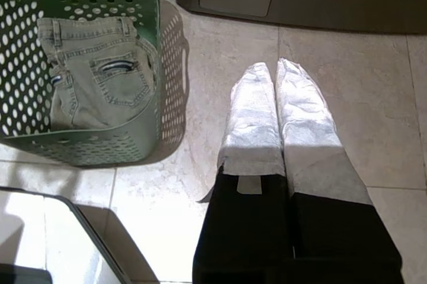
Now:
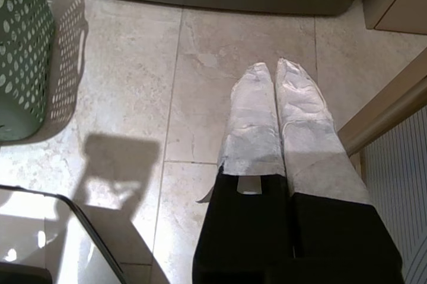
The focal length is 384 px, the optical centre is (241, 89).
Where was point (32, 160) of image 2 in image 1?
[149, 181]
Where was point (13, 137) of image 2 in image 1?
[132, 158]
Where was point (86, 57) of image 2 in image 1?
[190, 76]
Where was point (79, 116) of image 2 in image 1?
[190, 136]
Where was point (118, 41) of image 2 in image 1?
[219, 59]
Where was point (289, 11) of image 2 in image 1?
[385, 30]
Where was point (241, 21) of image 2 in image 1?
[336, 39]
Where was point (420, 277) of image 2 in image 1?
out of view
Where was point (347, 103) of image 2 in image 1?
out of view
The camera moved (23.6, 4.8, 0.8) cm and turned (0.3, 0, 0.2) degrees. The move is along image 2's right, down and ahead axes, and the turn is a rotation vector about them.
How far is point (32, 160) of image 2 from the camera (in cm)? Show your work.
Match in image 1: (149, 181)
Lens distortion: small
Corrected for the turn = (149, 181) rotated by (-0.3, 0, -0.2) degrees = (149, 183)
Shift in x = 149 - 32 = 117 px
Pixels from centre = 149 - 241 = -92 px
Depth = (focal length · move right - pixels from centre · move ahead) / shift = (384 · 23.6 - (-92) · 0.8) / 117 = (9062.4 - (-73.6)) / 117 = 9136 / 117 = 78.1 cm
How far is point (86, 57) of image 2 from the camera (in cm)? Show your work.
Match in image 1: (190, 76)
Lens distortion: small
Corrected for the turn = (190, 76) rotated by (-0.3, 0, -0.2) degrees = (190, 78)
Shift in x = 190 - 86 = 104 px
Pixels from centre = 190 - 241 = -51 px
Depth = (focal length · move right - pixels from centre · move ahead) / shift = (384 · 23.6 - (-51) · 0.8) / 104 = (9062.4 - (-40.8)) / 104 = 9103.2 / 104 = 87.5 cm
